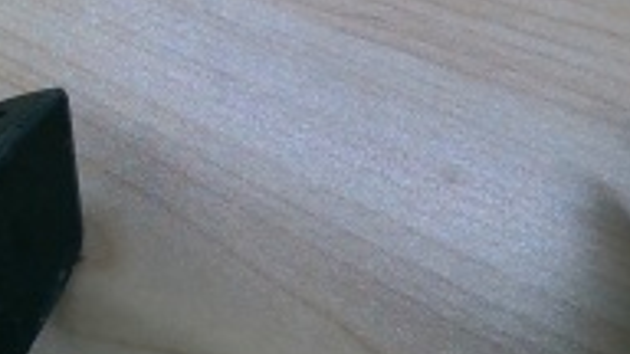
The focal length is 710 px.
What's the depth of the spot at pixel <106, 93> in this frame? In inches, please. ~4in.
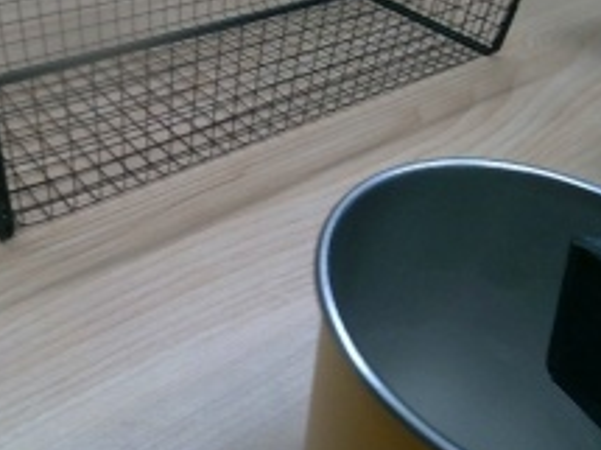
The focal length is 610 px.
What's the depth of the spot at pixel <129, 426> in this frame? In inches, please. ~8in.
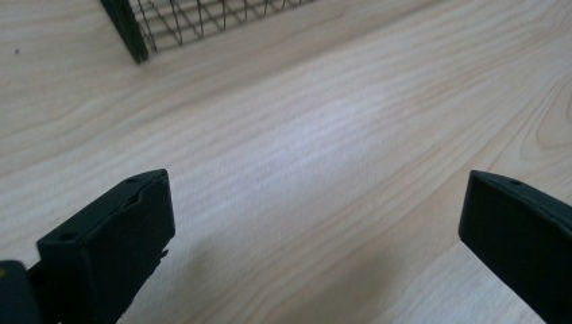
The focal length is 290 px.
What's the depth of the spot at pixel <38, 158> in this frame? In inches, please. ~5in.
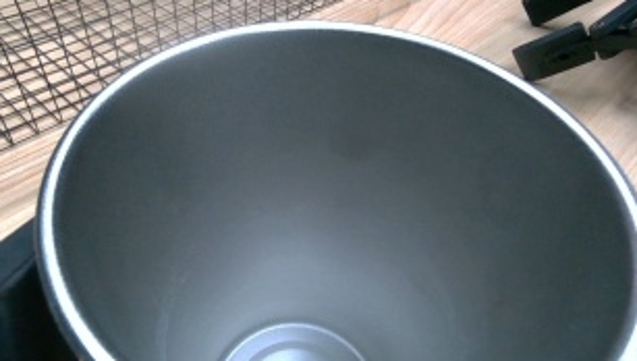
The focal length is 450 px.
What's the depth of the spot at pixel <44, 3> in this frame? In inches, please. ~13in.
